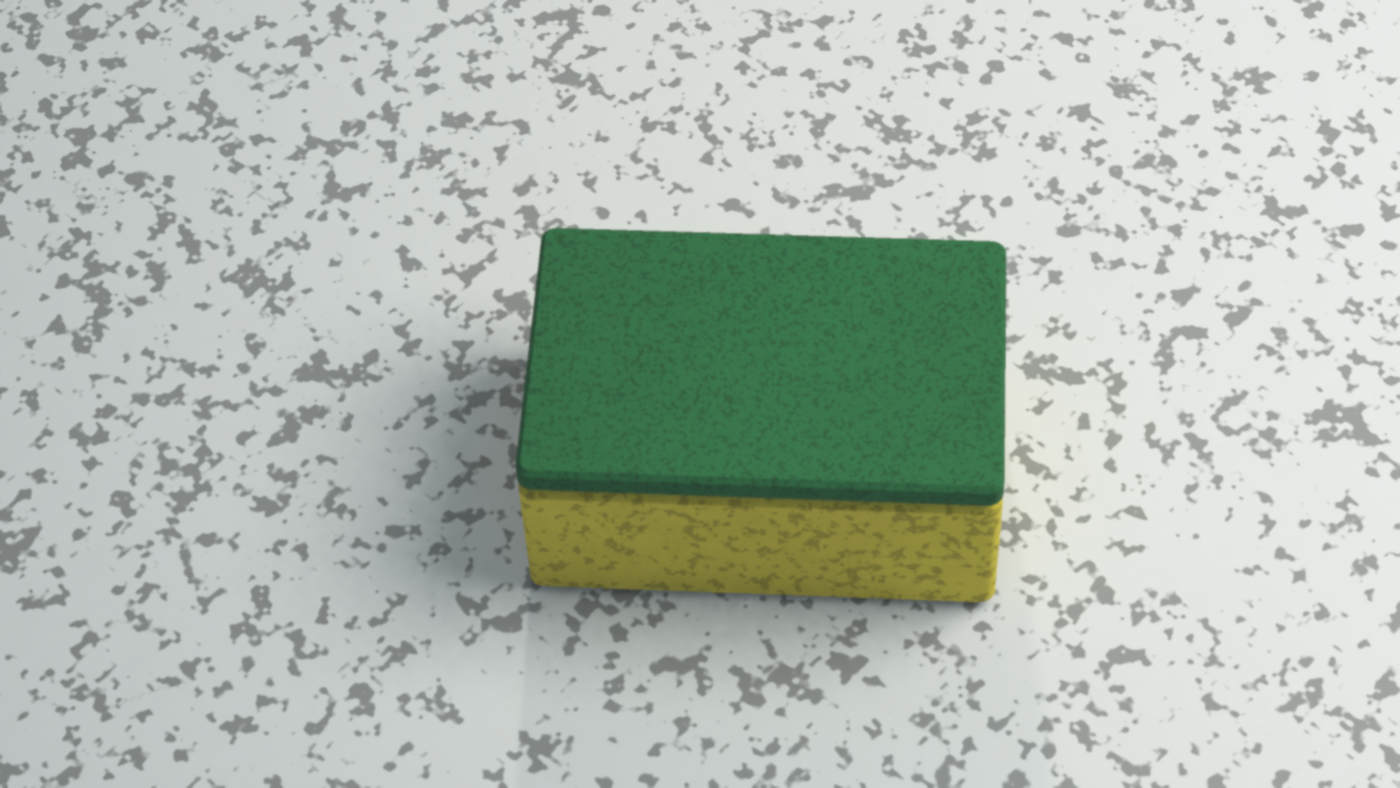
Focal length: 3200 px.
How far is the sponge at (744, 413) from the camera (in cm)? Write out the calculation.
Actual size ≈ 8.8 cm
Opposite edges: (522, 407), (1004, 421)
Size in pixels = √((1004 - 522)² + (421 - 407)²) = 482 px
Distance = focal length × actual size / size in pixels = 3200 × 8.8 / 482 = 58.4 cm
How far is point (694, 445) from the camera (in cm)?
57.8
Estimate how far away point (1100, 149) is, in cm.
66.6
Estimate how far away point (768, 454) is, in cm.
57.6
